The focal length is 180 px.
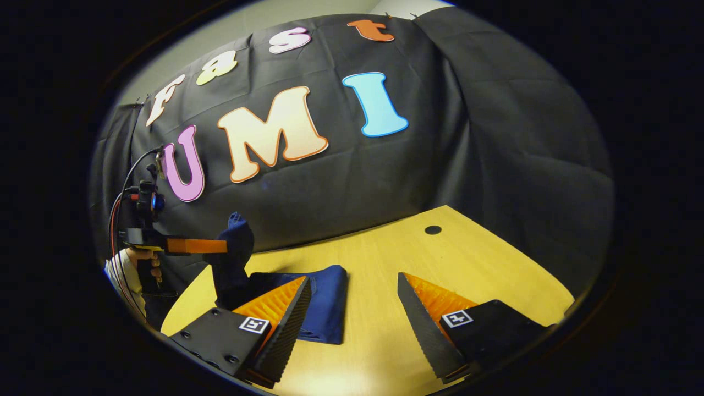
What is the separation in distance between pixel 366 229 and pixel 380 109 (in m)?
0.514

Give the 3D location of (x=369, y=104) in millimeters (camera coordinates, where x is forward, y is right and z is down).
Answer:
(540, 60, -397)

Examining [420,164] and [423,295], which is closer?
[423,295]

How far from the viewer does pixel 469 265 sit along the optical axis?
32.3cm

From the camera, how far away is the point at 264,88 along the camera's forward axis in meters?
0.494

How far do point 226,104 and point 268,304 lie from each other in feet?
2.670

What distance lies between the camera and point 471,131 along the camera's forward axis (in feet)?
1.929

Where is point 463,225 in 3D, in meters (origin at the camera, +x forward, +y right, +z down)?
(0.487, 0.358, 0.084)

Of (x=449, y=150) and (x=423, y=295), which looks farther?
(x=449, y=150)

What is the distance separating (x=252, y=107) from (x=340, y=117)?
0.356 metres

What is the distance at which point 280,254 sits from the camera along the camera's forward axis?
645 millimetres

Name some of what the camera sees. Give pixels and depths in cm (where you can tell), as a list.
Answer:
- raised fabric (233, 242)
- folded jeans (327, 305): 30.6 cm
- table (484, 275): 27.5 cm
- black cloth wall (385, 181): 61.4 cm

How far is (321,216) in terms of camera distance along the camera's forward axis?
638 mm

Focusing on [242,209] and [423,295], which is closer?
[423,295]

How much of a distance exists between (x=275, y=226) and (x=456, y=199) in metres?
0.761

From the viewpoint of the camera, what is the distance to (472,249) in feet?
1.211

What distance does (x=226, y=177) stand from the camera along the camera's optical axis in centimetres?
53.1

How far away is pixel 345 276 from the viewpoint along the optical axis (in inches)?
16.41
